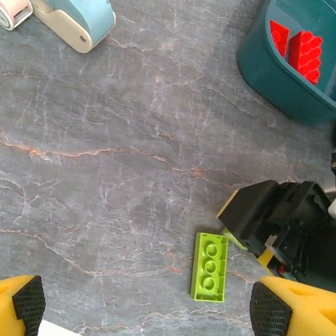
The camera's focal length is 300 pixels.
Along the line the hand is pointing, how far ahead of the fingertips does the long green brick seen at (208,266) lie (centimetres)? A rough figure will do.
Roughly 16 centimetres.
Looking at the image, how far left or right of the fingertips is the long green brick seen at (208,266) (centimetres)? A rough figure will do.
Approximately 6 centimetres to the right.
